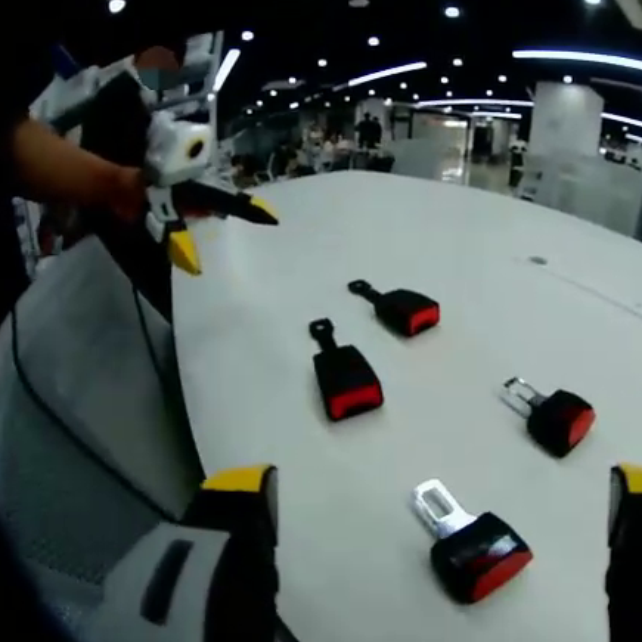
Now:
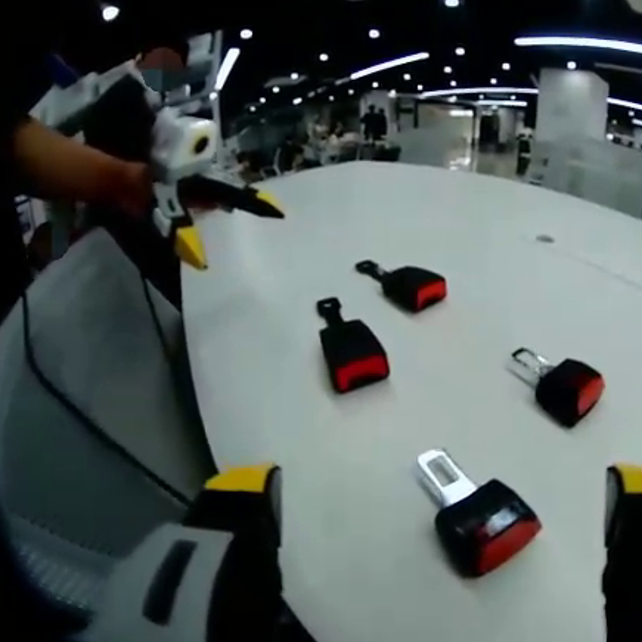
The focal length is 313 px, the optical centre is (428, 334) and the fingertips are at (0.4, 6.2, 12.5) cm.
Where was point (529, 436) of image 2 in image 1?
[520, 467]
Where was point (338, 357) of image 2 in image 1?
[332, 385]
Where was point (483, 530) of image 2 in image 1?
[477, 561]
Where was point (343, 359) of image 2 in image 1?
[337, 387]
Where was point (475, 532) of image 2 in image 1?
[469, 562]
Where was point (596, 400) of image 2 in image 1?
[587, 431]
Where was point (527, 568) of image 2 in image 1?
[520, 595]
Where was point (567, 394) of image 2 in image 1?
[558, 427]
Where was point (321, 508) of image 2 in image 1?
[317, 535]
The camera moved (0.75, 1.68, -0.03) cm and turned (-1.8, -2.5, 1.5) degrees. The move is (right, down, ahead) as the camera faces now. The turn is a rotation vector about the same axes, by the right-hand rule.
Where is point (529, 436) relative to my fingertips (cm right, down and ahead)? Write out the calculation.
Match in image 1: (520, 467)
Lens distortion: too large to triangulate
Estimated depth ~ 21.9 cm
Right of the camera ~ 7.6 cm
Down from the camera ~ 7.7 cm
From the fingertips = (right, down, depth) - fingertips = (7.6, 7.7, 21.9) - (0.4, 6.2, 12.5) = (7.2, 1.5, 9.4) cm
If I closed now, would that point be between the fingertips? no
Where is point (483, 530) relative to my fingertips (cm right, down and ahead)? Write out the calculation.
Match in image 1: (477, 561)
Lens distortion: too large to triangulate
Estimated depth ~ 13.8 cm
Right of the camera ~ 2.8 cm
Down from the camera ~ 10.2 cm
From the fingertips = (right, down, depth) - fingertips = (2.8, 10.2, 13.8) - (0.4, 6.2, 12.5) = (2.4, 4.0, 1.3) cm
If I closed now, would that point be between the fingertips? no
